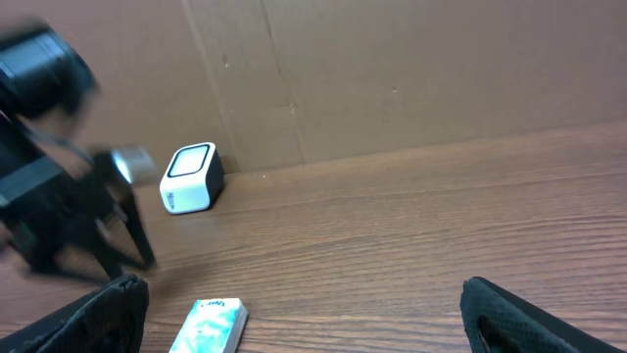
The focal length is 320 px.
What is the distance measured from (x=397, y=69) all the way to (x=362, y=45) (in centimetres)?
7.1

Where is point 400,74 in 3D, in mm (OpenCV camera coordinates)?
(153, -173, 543)

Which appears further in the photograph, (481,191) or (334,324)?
(481,191)

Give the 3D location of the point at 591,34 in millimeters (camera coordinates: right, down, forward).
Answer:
(416, -208, 468)

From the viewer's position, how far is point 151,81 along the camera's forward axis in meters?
0.639

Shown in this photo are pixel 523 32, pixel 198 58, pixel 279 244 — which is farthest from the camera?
pixel 198 58

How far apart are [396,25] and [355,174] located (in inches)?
9.92

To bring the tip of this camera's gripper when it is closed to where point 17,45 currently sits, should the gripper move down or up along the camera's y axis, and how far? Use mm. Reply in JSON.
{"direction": "up", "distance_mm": 135}

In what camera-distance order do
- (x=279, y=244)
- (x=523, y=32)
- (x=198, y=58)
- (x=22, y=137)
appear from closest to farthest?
(x=22, y=137) < (x=279, y=244) < (x=523, y=32) < (x=198, y=58)

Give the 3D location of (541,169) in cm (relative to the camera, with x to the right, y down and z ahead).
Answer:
(32.4, -0.8, 44.2)

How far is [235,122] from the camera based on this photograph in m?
0.646

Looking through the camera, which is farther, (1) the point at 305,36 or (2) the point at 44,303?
(1) the point at 305,36

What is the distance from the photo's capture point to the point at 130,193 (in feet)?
0.914

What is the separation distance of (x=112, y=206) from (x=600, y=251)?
0.447 metres

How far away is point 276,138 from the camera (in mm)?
646

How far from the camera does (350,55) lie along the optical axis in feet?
1.786

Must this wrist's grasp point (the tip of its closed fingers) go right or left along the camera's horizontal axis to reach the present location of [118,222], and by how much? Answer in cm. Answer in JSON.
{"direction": "left", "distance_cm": 16.4}

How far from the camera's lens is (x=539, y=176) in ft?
1.401

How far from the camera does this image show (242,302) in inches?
13.67

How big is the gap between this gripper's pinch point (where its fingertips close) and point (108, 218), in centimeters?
23.7

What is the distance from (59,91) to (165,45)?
38.8cm

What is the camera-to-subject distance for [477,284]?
87mm

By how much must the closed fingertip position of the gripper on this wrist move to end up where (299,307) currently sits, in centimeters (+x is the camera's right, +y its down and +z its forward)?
(-1.1, 10.0, 22.9)

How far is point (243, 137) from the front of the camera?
660 mm

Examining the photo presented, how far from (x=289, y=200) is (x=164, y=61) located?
1.222 ft

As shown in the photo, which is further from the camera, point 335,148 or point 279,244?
point 335,148

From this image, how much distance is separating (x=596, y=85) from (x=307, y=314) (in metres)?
0.564
